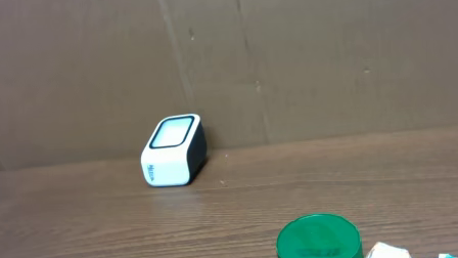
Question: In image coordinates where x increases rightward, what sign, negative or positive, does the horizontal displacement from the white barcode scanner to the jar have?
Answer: Positive.

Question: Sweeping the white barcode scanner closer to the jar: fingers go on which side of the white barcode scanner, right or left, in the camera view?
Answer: Left.

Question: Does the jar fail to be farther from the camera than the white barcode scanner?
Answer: Yes.

